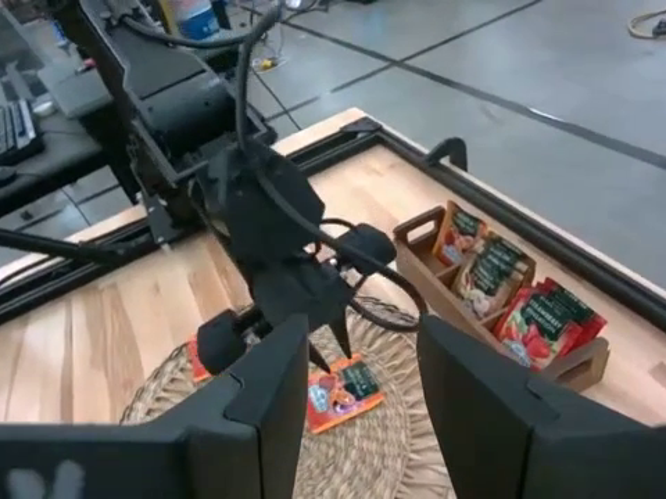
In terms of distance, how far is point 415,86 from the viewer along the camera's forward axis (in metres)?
3.039

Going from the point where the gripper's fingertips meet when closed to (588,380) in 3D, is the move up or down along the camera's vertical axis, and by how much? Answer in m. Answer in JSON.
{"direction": "down", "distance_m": 0.097}

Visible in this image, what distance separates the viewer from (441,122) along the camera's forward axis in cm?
259.3

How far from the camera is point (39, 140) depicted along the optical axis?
101.4cm

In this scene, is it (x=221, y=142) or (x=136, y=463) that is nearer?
(x=136, y=463)

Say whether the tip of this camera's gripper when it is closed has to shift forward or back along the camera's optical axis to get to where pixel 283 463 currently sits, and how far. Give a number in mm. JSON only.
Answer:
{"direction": "back", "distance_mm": 35}

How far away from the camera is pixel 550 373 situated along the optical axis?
14.62 inches

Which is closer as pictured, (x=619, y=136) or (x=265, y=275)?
(x=265, y=275)

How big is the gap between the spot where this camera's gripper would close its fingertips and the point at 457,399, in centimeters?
3.2

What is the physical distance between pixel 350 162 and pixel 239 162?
0.549m

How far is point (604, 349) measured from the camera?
0.379 m

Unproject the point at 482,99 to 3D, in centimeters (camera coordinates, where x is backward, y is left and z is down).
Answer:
(-269.1, -88.1, -89.2)

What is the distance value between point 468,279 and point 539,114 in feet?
7.444

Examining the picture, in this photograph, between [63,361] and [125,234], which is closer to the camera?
[63,361]

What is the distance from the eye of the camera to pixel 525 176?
2.037 meters

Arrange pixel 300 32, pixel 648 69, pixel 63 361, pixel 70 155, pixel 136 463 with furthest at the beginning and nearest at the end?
1. pixel 300 32
2. pixel 648 69
3. pixel 70 155
4. pixel 63 361
5. pixel 136 463

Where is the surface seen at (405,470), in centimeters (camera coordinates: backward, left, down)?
(-38.7, -6.2, 19.0)

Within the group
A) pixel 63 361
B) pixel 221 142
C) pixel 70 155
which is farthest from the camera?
pixel 70 155

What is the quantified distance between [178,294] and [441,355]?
1.981 ft

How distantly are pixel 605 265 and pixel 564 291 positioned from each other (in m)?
0.119

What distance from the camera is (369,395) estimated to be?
448 millimetres

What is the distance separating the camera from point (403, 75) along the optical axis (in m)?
3.220

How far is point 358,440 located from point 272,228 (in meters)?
0.242

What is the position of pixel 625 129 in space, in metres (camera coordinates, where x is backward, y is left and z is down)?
(-2.117, -1.356, -0.558)

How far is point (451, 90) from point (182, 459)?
3098mm

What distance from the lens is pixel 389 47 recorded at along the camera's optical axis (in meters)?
3.692

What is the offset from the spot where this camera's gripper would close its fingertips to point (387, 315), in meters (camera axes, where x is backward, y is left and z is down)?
(-0.414, -0.055, 0.057)
